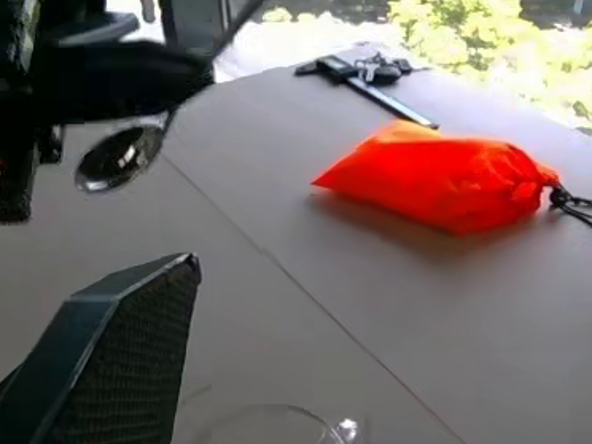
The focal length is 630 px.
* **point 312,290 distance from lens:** 481 mm
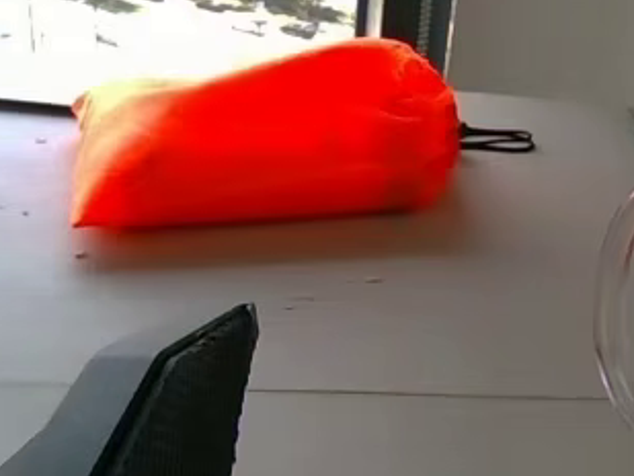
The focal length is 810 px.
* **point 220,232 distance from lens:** 312 mm
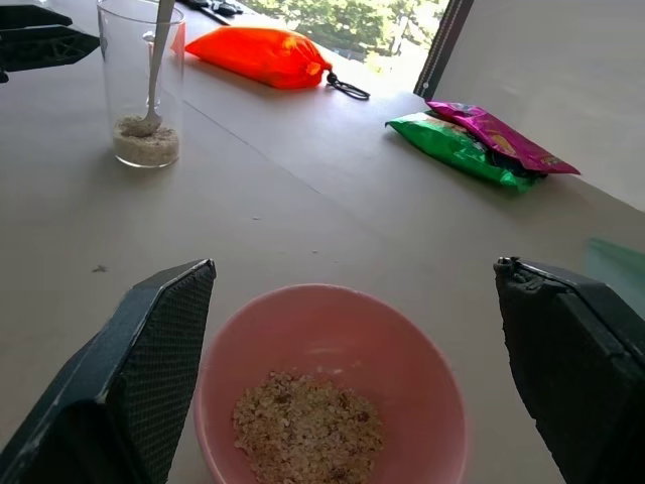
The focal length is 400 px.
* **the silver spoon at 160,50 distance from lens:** 299 mm
